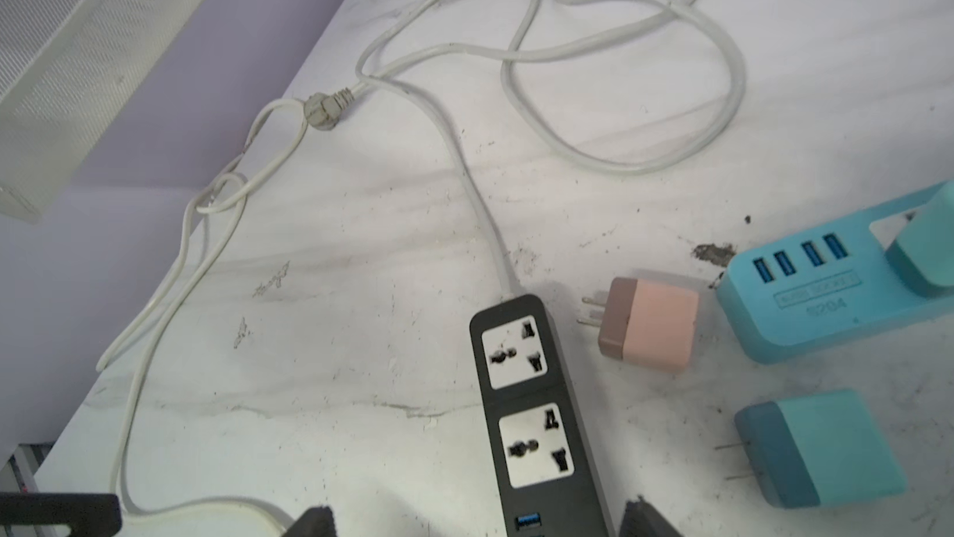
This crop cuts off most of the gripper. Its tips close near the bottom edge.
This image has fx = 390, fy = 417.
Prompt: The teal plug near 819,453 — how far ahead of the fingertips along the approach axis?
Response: Roughly 5.8 cm ahead of the tips.

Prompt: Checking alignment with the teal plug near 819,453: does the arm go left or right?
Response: My answer: right.

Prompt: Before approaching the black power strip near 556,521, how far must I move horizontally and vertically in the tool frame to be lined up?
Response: Go 4.2 cm to the right and 8.9 cm down.

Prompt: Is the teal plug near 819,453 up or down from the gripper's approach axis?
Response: In gripper coordinates, pointing straight at the teal plug near 819,453 requires the gripper to move down.

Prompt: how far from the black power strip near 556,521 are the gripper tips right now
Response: Approximately 11.7 cm.

